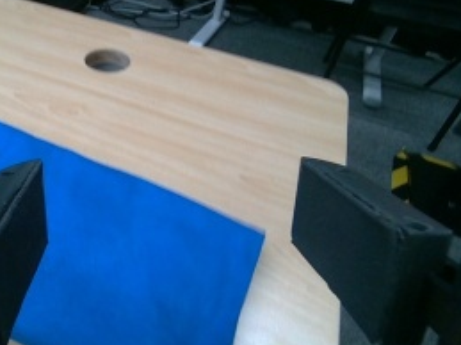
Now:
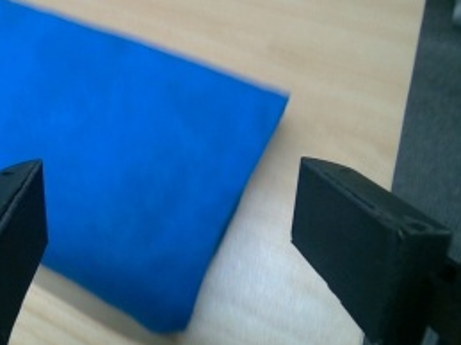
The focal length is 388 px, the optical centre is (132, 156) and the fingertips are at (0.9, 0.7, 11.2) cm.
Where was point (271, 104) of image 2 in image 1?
[253, 239]
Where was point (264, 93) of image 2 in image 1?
[247, 228]
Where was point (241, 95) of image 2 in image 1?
[230, 229]
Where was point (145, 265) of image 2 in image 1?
out of view
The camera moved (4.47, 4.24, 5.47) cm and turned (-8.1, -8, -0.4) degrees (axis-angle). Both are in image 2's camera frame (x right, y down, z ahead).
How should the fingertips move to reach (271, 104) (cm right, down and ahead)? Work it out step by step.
Same point in image 1: (253, 239)
Lens distortion: small
Corrected for the turn = (253, 239) rotated by (8.1, 8, 0.4) degrees = (312, 187)
Shift in y = 187 - 104 = 83 px
Pixels from centre = 187 - 156 = 31 px
Depth = (focal length · move down - pixels from centre · move ahead) / shift = (388 · 4.24 - 31 · 5.47) / 83 = (1645.12 - 169.57) / 83 = 1475.55 / 83 = 17.8 cm
Right of the camera = (x - centre x) · depth / focal length = (271 - 132) · 17.8 / 388 = 6.4 cm
Down from the camera = (y - centre y) · depth / focal length = (104 - 156) · 17.8 / 388 = -2.4 cm
From the fingertips = (right, down, depth) - fingertips = (6.4, -2.4, 17.8) - (0.9, 0.7, 11.2) = (5.5, -3.1, 6.6) cm
Between the fingers? no
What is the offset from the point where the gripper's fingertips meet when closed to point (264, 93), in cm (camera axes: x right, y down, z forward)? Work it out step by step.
Same point in image 1: (247, 228)
Lens distortion: small
Corrected for the turn = (247, 228) rotated by (8.1, 8, 0.4) degrees = (306, 176)
Shift in y = 176 - 93 = 83 px
Pixels from centre = 176 - 156 = 20 px
Depth = (focal length · move down - pixels from centre · move ahead) / shift = (388 · 4.24 - 20 · 5.47) / 83 = (1645.12 - 109.4) / 83 = 1535.72 / 83 = 18.5 cm
Right of the camera = (x - centre x) · depth / focal length = (264 - 132) · 18.5 / 388 = 6.3 cm
Down from the camera = (y - centre y) · depth / focal length = (93 - 156) · 18.5 / 388 = -3.0 cm
From the fingertips = (right, down, depth) - fingertips = (6.3, -3.0, 18.5) - (0.9, 0.7, 11.2) = (5.4, -3.7, 7.3) cm
Between the fingers? no
